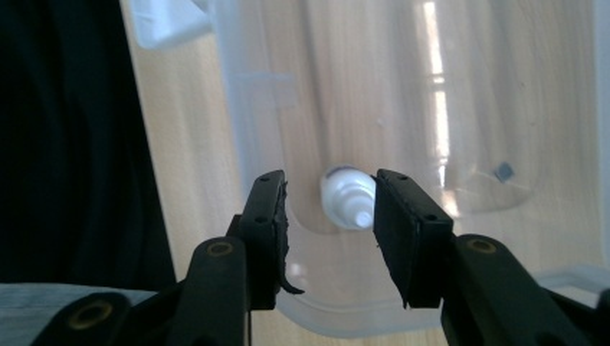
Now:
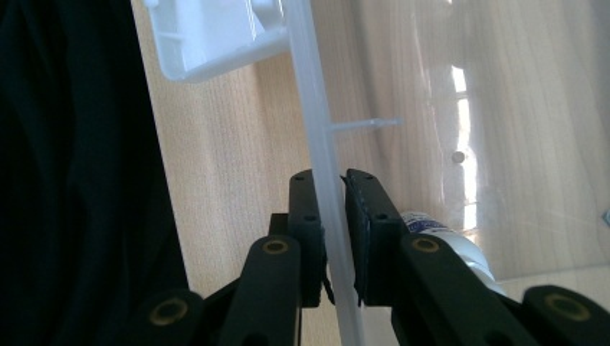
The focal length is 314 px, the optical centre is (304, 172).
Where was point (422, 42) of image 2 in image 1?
[354, 28]
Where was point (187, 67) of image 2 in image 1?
[157, 37]
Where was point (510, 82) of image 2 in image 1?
[424, 62]
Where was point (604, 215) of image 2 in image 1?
[496, 171]
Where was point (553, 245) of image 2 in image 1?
[456, 195]
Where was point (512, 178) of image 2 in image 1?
[425, 139]
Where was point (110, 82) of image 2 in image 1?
[101, 54]
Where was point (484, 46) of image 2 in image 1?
[404, 33]
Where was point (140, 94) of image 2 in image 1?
[126, 65]
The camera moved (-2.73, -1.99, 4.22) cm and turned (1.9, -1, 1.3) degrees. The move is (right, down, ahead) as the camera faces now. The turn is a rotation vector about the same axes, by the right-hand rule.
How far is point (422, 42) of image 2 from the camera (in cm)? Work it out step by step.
Same point in image 1: (354, 28)
Lens distortion: small
Without the rotation = (354, 28) rotated by (-1.9, 1, -1.3) degrees = (356, 39)
Disparity in x = 356 - 422 = -66 px
Pixels from centre = 356 - 304 = 52 px
Depth = (focal length * move right - pixels from centre * move ahead) / disparity = (314 * (-2.73) - 52 * 4.22) / (-66) = (-857.22 - 219.44) / (-66) = -1076.66 / (-66) = 16.3 cm
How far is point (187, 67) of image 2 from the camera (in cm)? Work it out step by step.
Same point in image 1: (157, 37)
Lens distortion: small
Without the rotation = (157, 37) rotated by (-1.9, 1, -1.3) degrees = (163, 53)
Disparity in x = 163 - 187 = -24 px
Pixels from centre = 163 - 304 = -141 px
Depth = (focal length * move right - pixels from centre * move ahead) / disparity = (314 * (-2.73) - (-141) * 4.22) / (-24) = (-857.22 - (-595.02)) / (-24) = -262.2 / (-24) = 10.9 cm
